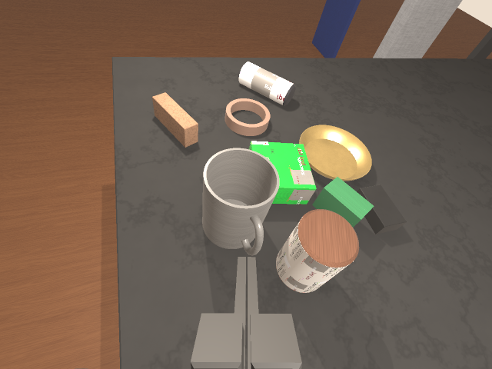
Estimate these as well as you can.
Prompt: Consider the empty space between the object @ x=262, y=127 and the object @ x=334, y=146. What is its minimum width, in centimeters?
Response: 7.4 cm

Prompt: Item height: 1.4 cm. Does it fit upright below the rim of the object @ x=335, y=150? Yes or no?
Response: Yes

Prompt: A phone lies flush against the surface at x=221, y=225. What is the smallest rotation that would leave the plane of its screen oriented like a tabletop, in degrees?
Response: 89°

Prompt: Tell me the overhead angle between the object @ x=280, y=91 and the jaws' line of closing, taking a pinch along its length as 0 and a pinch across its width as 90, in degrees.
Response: 32°

